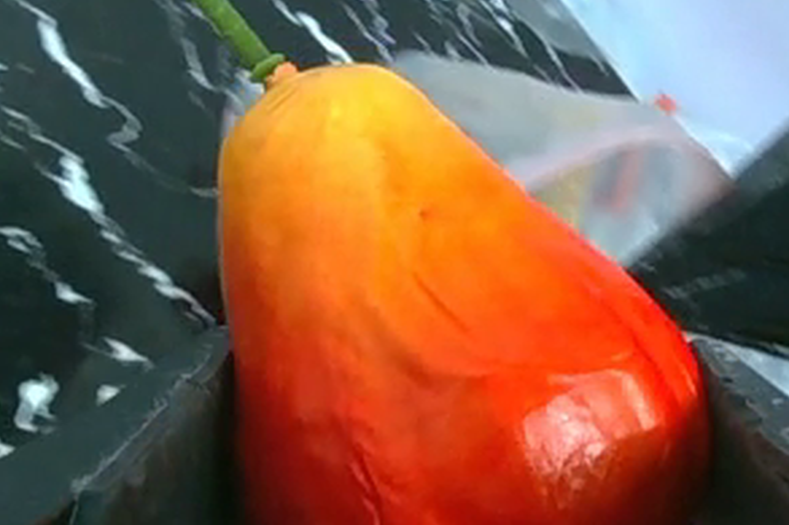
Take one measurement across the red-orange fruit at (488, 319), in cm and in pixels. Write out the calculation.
True span ≈ 5.2 cm
Endpoints: (233, 344), (656, 303)
Span in the image = √((656 − 233)² + (344 − 303)²) = 425 px
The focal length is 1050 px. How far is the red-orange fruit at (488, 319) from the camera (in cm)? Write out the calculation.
Depth = focal length × true span ÷ span in the image = 1050 × 5.2 ÷ 425 = 12.8 cm
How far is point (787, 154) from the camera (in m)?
0.248
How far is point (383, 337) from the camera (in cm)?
11.7
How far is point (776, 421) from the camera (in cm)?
11.0
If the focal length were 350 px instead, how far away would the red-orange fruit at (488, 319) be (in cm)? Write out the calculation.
Depth = focal length × true span ÷ span in the image = 350 × 5.2 ÷ 425 = 4.3 cm
